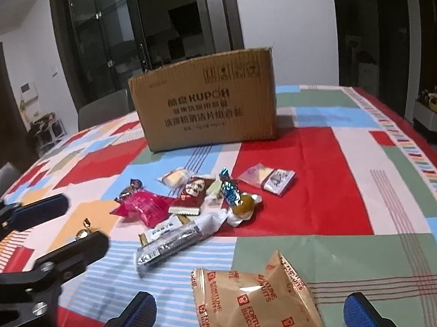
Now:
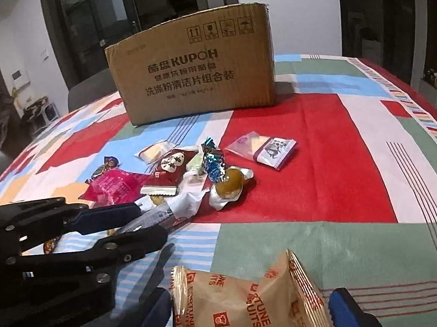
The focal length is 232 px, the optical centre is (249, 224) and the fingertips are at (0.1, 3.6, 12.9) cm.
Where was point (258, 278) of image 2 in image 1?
[263, 271]
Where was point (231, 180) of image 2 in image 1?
[244, 204]
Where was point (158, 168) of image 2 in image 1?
[183, 192]
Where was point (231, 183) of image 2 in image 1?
[245, 206]
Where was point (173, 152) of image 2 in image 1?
[195, 179]
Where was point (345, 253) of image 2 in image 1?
[332, 257]
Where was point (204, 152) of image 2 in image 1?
[222, 180]
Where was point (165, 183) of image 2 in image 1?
[189, 204]
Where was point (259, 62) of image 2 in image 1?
[264, 102]
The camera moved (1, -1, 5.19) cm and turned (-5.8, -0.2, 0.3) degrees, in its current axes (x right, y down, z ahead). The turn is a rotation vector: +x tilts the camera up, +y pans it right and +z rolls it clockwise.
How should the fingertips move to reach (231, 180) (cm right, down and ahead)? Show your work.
Match in image 1: (244, 204)
Lens distortion: small
Corrected for the turn = (244, 204) rotated by (5.8, 0.2, -0.3) degrees = (245, 180)
Disparity in x = 245 - 231 = 14 px
Pixels from centre = 245 - 249 = -4 px
Depth = (focal length × move right - pixels from centre × move ahead) / disparity = (232 × 1 - (-4) × 5.19) / 14 = (232 - (-20.76)) / 14 = 252.76 / 14 = 18.1 cm
Right of the camera = (x - centre x) × depth / focal length = (231 - 249) × 18.1 / 232 = -1.4 cm
Down from the camera = (y - centre y) × depth / focal length = (180 - 224) × 18.1 / 232 = -3.4 cm
Offset = (right, down, depth) - fingertips = (-1.4, -3.4, 18.1) - (0.1, 3.6, 12.9) = (-1.5, -7.0, 5.2) cm
Between the fingers? no
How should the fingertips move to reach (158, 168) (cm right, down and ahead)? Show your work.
Match in image 1: (183, 192)
Lens distortion: too large to triangulate
Estimated depth ≈ 19.8 cm
Right of the camera ≈ -8.4 cm
Down from the camera ≈ -5.2 cm
Offset = (right, down, depth) - fingertips = (-8.4, -5.2, 19.8) - (0.1, 3.6, 12.9) = (-8.5, -8.8, 6.9) cm
Between the fingers? no
